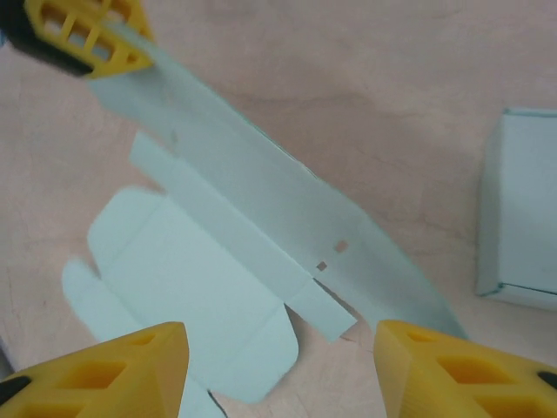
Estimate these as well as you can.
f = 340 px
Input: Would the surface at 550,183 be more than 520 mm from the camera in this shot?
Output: no
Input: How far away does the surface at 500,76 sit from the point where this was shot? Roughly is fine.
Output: around 33 cm
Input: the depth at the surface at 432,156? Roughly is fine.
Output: around 32 cm
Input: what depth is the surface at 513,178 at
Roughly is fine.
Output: around 26 cm
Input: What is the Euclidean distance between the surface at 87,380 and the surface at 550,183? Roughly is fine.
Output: around 31 cm
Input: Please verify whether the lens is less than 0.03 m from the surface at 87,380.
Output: no
